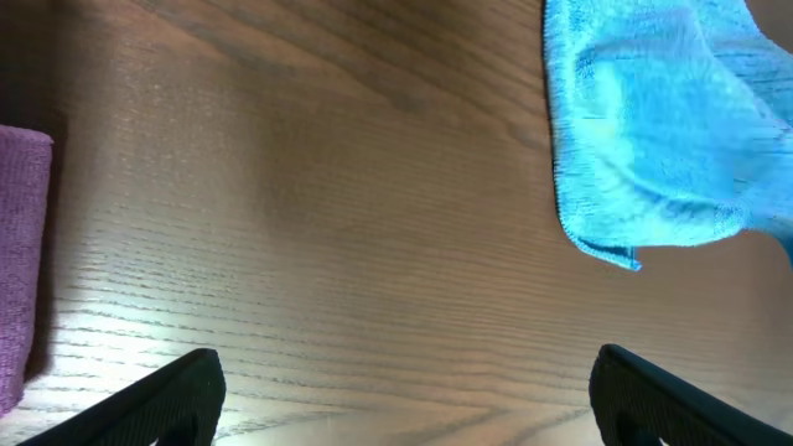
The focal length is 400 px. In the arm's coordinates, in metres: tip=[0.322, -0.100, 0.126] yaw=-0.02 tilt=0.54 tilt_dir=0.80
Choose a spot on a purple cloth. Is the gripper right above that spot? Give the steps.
Purple cloth: at (26, 154)
Where the gripper would land: (303, 267)
Gap right in the image ≈ -0.111 m
Gap up in the image ≈ 0.055 m
Image right, in the arm's axes = (cos(yaw), sin(yaw)) = (cos(-0.02), sin(-0.02)) = (1.000, -0.020)
Image up, in the arm's axes = (-sin(yaw), cos(yaw)) = (0.020, 1.000)
Move = gap right × image right + gap up × image up = -0.111 × (1.000, -0.020) + 0.055 × (0.020, 1.000) = (-0.110, 0.057) m
Goal = tip + move = (0.322, -0.100) + (-0.110, 0.057) = (0.212, -0.043) m
Length of the move = √((-0.110)² + 0.057²) = 0.124 m
Lined up (within 0.02 m)? 0.124 ≥ 0.02, so no
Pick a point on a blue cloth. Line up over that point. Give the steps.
Blue cloth: at (670, 76)
Where the gripper would land: (303, 267)
Gap right in the image ≈ 0.257 m
Gap up in the image ≈ 0.129 m
Image right, in the arm's axes = (cos(yaw), sin(yaw)) = (cos(-0.02), sin(-0.02)) = (1.000, -0.020)
Image up, in the arm's axes = (-sin(yaw), cos(yaw)) = (0.020, 1.000)
Move = gap right × image right + gap up × image up = 0.257 × (1.000, -0.020) + 0.129 × (0.020, 1.000) = (0.260, 0.124) m
Goal = tip + move = (0.322, -0.100) + (0.260, 0.124) = (0.582, 0.024) m
Length of the move = √(0.260² + 0.124²) = 0.288 m
Lined up already (within 0.02 m)? 0.288 ≥ 0.02, so no
